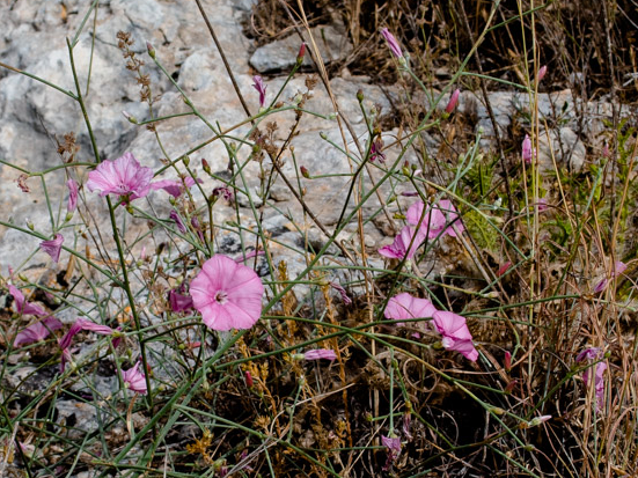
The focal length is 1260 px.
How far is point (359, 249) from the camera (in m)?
0.790
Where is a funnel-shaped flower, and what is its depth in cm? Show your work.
Position in the image: (227, 294)
Edge pixels: (203, 266), (254, 325)
Apparent size = √((254 - 203)² + (325 - 266)²) = 78 px
Real size ≈ 3.7 cm
Distance = focal length × real size / apparent size = 1260 × 3.7 / 78 = 59.8 cm
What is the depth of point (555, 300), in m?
0.666
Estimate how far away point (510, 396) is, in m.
0.678
